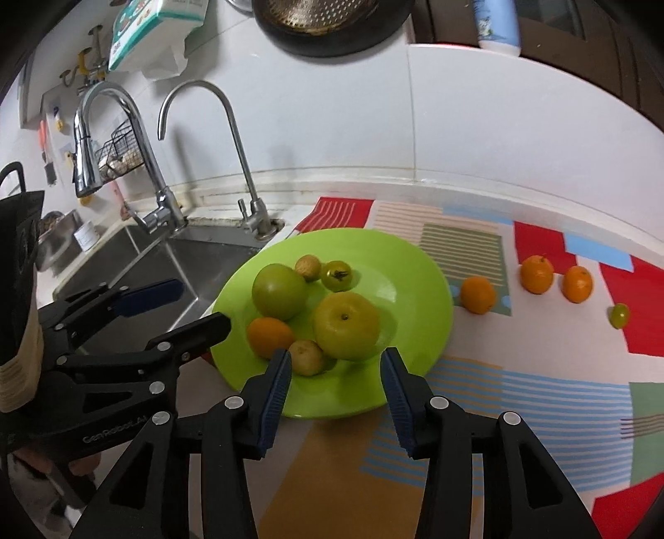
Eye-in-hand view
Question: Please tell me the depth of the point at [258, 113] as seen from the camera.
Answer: Its depth is about 34.6 centimeters.

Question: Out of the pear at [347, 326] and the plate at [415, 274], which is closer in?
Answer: The pear is in front.

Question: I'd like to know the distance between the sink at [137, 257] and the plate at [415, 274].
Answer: Best guess: 57.0 centimeters.

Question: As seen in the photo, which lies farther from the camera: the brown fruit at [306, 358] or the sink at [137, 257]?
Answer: The sink is further.

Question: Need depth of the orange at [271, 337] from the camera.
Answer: The camera is 18.8 centimeters from the orange at [271, 337].

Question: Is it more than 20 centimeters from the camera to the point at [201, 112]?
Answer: yes

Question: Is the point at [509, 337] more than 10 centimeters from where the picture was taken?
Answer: yes

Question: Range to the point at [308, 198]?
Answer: About 41.5 centimeters.

